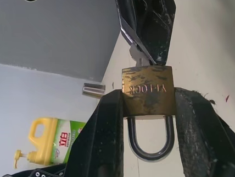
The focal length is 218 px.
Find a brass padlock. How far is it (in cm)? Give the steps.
Position in the image: (147, 89)
Edges: (122, 92), (174, 89)
Size in pixels = √((174 - 122)² + (92 - 89)²) = 52 px
Physical size ≈ 2.3 cm
Depth = focal length · physical size / size in pixels = 218 · 2.3 / 52 = 9.6 cm
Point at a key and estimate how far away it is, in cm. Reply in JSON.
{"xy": [139, 57], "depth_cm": 11.3}
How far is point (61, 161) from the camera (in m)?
0.604
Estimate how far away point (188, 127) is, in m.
0.077
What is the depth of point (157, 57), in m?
0.105
